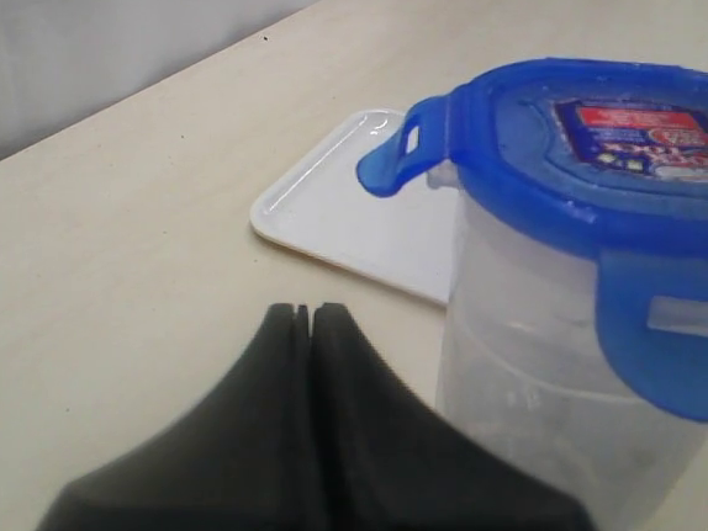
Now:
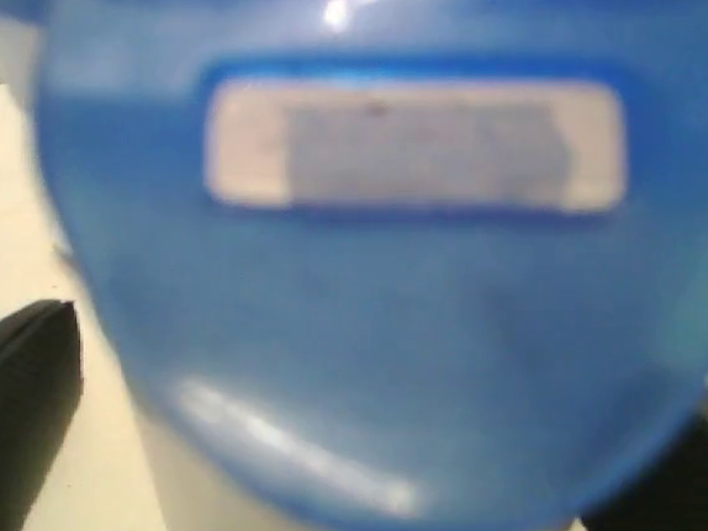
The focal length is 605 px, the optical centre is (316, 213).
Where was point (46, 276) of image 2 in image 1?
[245, 253]
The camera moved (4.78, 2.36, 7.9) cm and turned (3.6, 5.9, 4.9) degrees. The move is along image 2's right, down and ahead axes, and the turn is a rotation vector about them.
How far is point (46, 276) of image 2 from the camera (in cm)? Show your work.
Match in image 1: (245, 253)
Lens distortion: small
With the camera's turn undone = (245, 253) rotated by (-3.6, -5.9, -4.9) degrees = (186, 301)
Parallax in x = 186 - 46 = 140 px
Pixels from centre = 186 - 316 = -130 px
Depth = (focal length * move right - pixels from centre * move ahead) / parallax = (605 * 4.78 - (-130) * 7.9) / 140 = (2891.9 - (-1027)) / 140 = 3918.9 / 140 = 28.0 cm
